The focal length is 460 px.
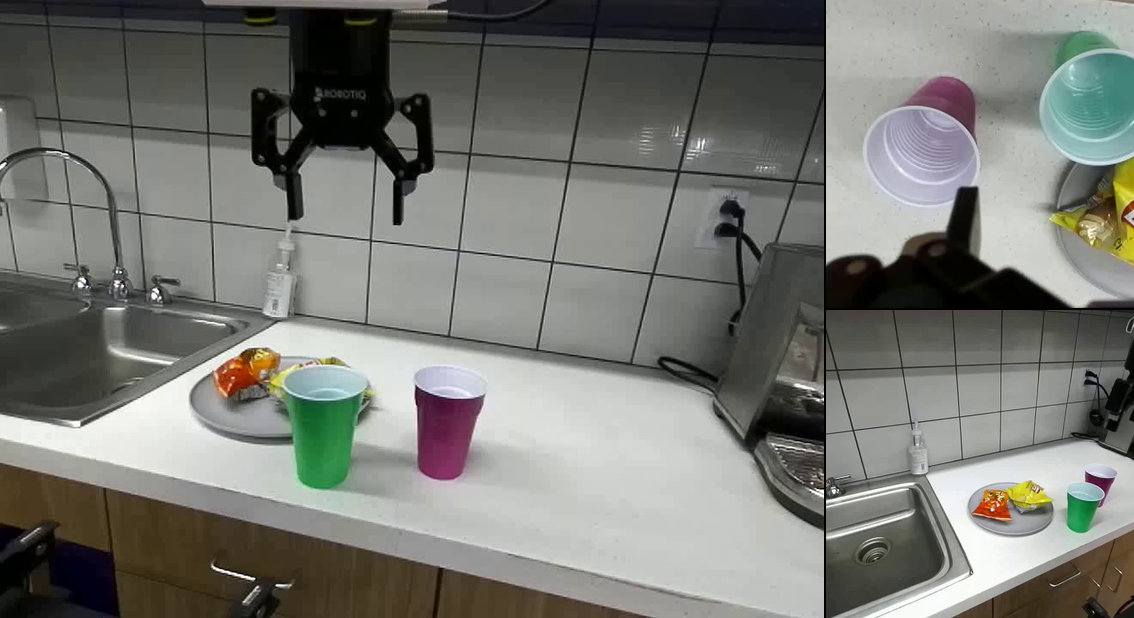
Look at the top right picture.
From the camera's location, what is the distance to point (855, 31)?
17.47 inches

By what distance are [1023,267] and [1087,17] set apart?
0.309 m

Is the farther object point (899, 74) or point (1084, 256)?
point (1084, 256)

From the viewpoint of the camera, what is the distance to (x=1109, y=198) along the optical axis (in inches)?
18.13

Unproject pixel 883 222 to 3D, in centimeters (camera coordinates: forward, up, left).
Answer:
(55.1, -8.1, 11.2)

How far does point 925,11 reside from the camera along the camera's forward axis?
0.427 m

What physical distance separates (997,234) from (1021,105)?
0.552ft

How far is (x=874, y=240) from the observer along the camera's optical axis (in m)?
0.566

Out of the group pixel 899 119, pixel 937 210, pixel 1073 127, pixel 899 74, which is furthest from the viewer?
pixel 937 210

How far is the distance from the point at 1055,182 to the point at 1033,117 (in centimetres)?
8.3

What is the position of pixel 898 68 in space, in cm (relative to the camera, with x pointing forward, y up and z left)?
(45.7, 8.4, 7.9)

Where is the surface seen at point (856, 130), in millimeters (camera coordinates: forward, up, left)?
(496, 25, 129)

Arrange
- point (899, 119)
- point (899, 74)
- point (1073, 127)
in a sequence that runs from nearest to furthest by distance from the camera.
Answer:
point (1073, 127)
point (899, 119)
point (899, 74)

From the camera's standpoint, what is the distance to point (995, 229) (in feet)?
1.771

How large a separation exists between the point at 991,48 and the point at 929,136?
0.350 ft

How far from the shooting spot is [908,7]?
1.402ft

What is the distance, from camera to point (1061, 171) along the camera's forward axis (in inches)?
19.37

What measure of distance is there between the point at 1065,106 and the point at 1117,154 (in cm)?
7.4

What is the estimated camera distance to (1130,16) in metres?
0.407

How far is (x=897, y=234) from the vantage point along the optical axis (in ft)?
1.832

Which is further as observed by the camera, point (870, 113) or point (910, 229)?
point (910, 229)

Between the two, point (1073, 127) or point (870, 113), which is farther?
point (870, 113)

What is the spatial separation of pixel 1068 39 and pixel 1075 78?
0.043 metres
